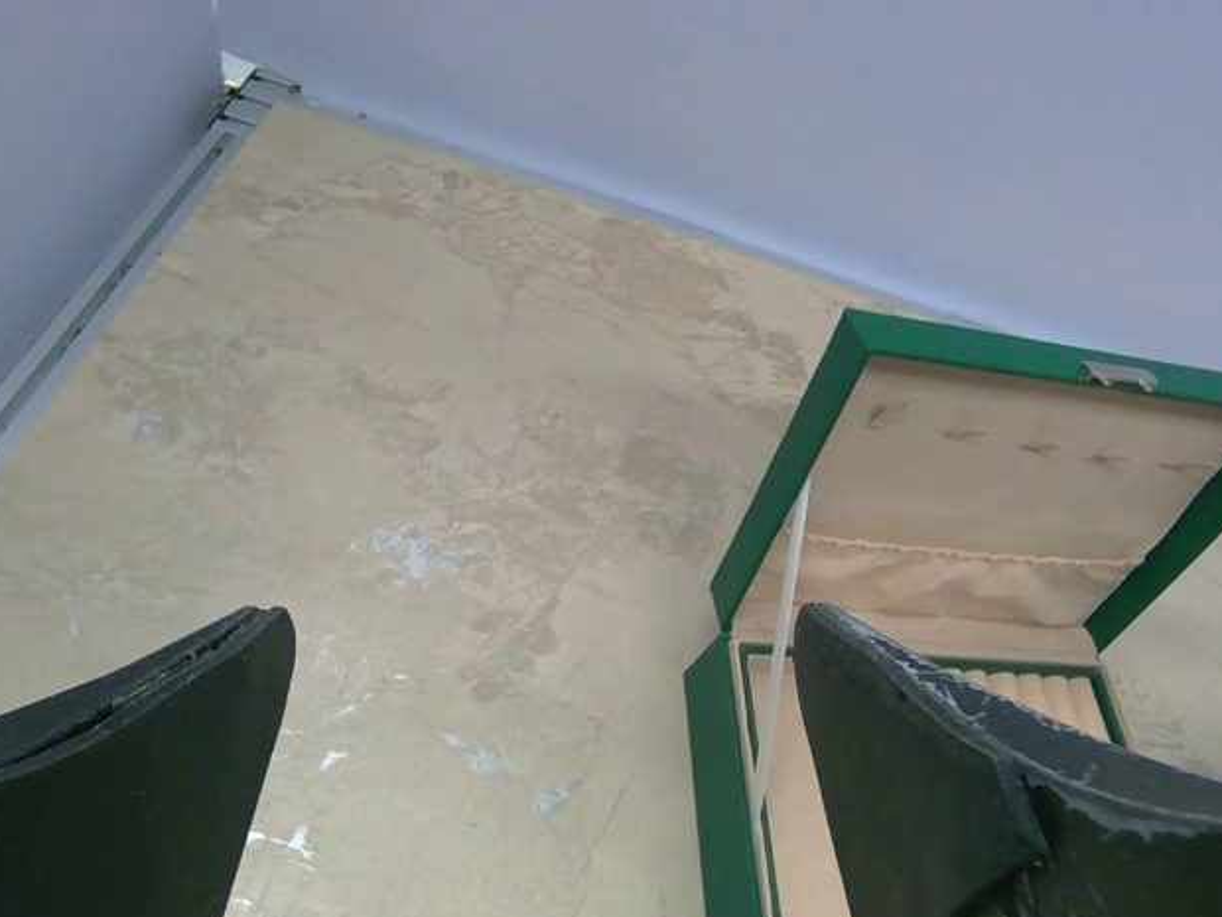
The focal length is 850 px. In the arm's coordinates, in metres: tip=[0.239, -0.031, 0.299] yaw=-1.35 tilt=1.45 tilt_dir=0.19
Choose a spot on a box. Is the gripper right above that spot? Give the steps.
Box: pixel (1010, 474)
Where the gripper would land: (419, 902)
Error right in the picture ≈ 0.243 m
Error up in the picture ≈ 0.164 m
Picture right, in the arm's axes = (cos(yaw), sin(yaw)) = (cos(-1.35), sin(-1.35)) = (0.219, -0.976)
Picture up, in the arm's axes = (-sin(yaw), cos(yaw)) = (0.976, 0.219)
Move = error right × picture right + error up × picture up = 0.243 × (0.219, -0.976) + 0.164 × (0.976, 0.219) = (0.213, -0.201) m
New position = tip + move = (0.239, -0.031) + (0.213, -0.201) = (0.452, -0.232) m
Length of the move = √(0.213² + (-0.201)²) = 0.293 m
Lined up (within 0.02 m)? 0.293 ≥ 0.02, so no
